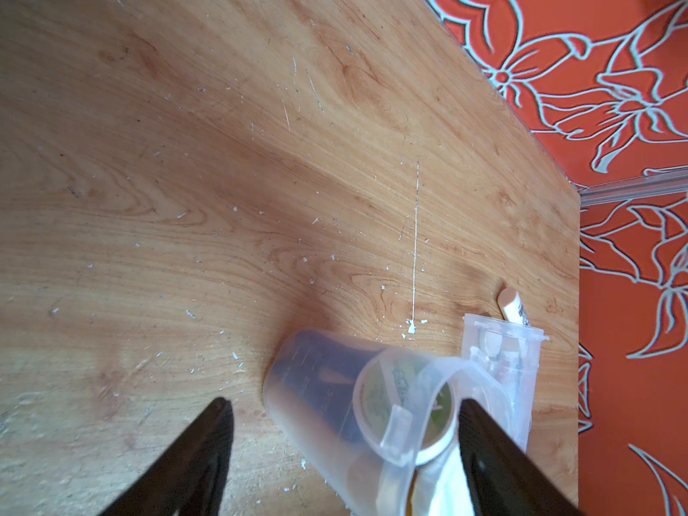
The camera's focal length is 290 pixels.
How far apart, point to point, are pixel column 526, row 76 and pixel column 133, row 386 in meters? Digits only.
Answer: 0.607
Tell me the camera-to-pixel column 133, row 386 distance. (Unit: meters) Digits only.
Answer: 0.166
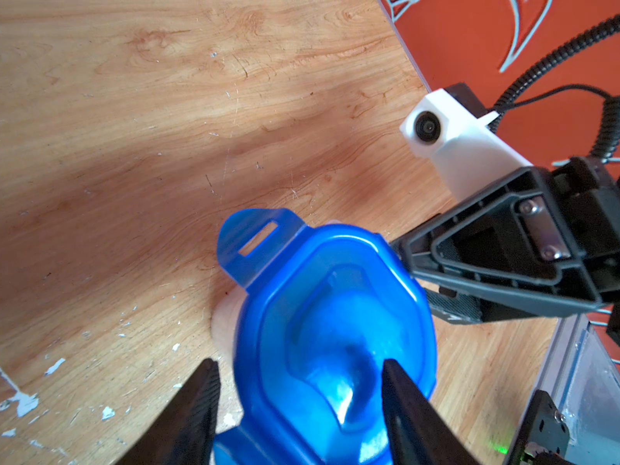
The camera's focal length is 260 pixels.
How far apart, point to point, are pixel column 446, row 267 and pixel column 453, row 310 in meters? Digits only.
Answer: 0.046
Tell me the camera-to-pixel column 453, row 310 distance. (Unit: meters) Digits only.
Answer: 0.163
